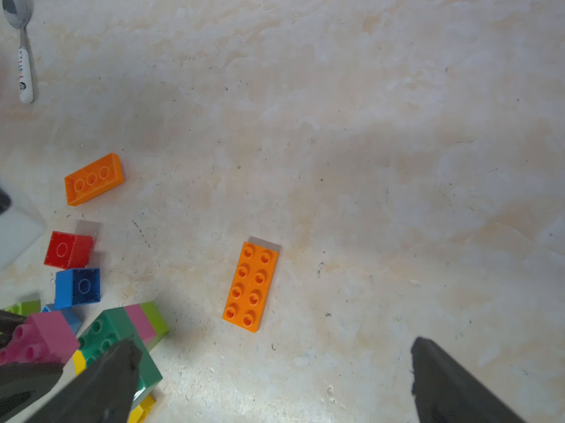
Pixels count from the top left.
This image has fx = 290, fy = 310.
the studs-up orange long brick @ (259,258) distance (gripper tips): 149 millimetres.
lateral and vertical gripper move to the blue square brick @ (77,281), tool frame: 186 millimetres to the left; 108 millimetres down.
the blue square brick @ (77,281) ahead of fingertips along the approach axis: 137 millimetres.
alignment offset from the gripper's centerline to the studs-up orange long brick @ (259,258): 15 millimetres to the left; 74 millimetres down.
